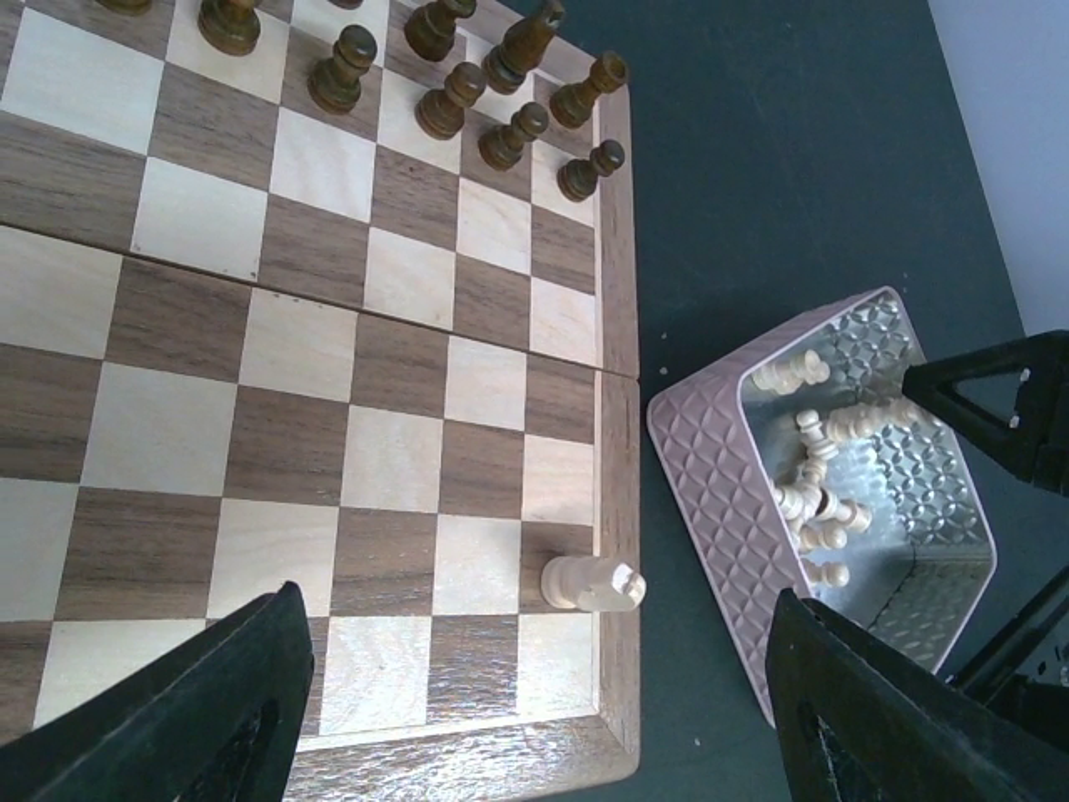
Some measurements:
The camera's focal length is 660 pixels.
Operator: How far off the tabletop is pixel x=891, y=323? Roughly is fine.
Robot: 5 centimetres.
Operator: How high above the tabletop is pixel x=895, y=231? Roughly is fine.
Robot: 0 centimetres.
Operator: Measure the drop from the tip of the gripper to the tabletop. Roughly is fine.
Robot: 12 centimetres.
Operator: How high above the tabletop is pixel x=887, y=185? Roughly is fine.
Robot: 0 centimetres.
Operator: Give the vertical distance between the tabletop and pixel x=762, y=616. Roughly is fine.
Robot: 2 centimetres.
